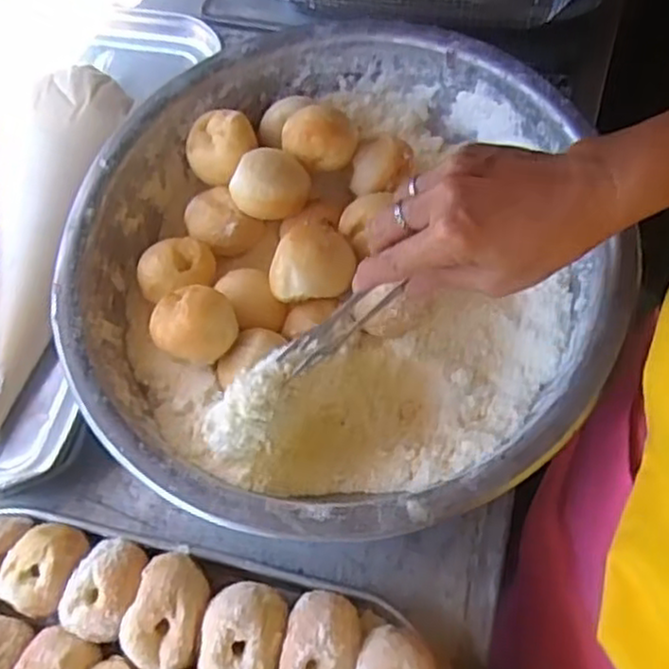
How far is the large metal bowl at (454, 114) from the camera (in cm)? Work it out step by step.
Opposite edges: (51, 283), (639, 279)
True size: about 37.0 cm
Apparent size = sqrt((639 - 51)^2 + (283 - 279)^2) = 588 px
Focal length: about 720 px
Distance from the camera = focal length * true size / apparent size = 720 * 37.0 / 588 = 45.3 cm
